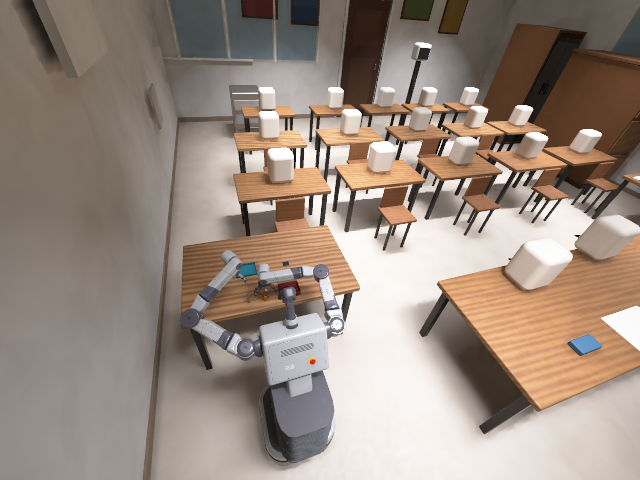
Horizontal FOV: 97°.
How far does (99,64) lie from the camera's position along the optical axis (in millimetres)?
2173

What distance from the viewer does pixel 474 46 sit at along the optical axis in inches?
285.83

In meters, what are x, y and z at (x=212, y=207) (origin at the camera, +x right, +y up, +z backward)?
(-1.530, 0.463, -4.057)

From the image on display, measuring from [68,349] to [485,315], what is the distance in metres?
2.494

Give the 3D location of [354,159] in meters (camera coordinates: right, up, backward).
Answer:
(0.540, 1.260, -4.462)

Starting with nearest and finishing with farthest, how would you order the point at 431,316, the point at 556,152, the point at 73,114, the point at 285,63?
1. the point at 73,114
2. the point at 431,316
3. the point at 556,152
4. the point at 285,63

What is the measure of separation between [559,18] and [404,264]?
22.634 ft

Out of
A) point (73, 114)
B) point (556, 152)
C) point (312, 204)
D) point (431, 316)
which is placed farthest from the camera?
point (556, 152)

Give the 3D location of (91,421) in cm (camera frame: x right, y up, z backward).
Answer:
(-108.1, -85.8, -134.8)

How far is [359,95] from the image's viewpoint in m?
7.092

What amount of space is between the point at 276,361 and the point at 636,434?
118.21 inches

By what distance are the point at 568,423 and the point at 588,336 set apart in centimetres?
86.3

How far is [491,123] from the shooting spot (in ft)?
18.462

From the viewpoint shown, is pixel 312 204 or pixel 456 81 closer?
pixel 312 204

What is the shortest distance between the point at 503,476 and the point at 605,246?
2115 mm

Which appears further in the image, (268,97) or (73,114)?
(268,97)

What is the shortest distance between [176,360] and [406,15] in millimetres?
7751

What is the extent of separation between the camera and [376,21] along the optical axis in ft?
20.183

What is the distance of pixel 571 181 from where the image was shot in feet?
17.960

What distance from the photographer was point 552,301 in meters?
2.268

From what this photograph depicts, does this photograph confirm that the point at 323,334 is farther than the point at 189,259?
No

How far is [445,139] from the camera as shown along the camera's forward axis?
16.299 feet

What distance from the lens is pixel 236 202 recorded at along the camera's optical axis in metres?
4.194
